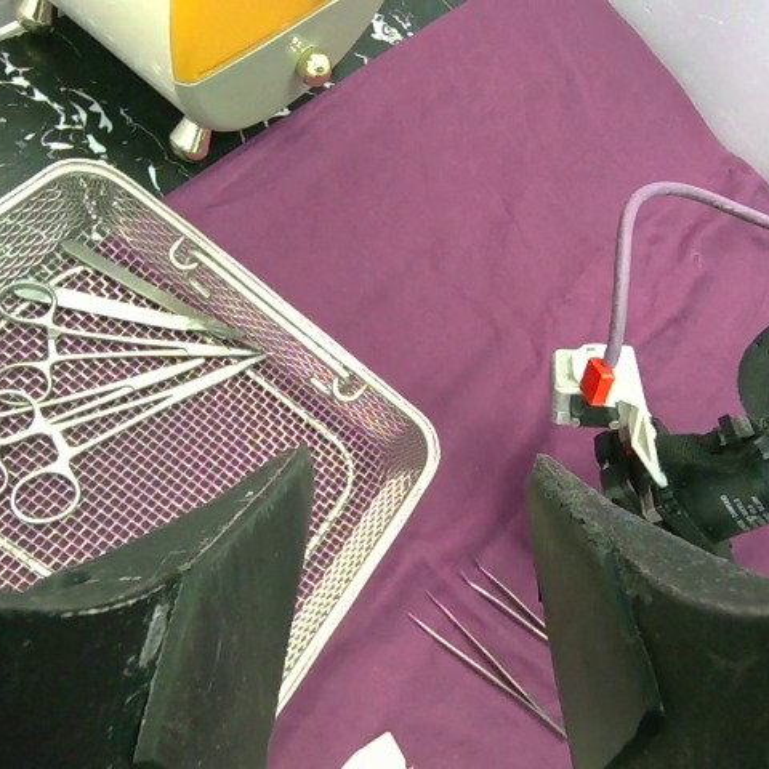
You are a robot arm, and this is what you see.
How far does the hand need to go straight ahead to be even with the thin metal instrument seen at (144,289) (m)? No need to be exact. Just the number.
0.20
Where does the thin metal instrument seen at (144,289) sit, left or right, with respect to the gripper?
left
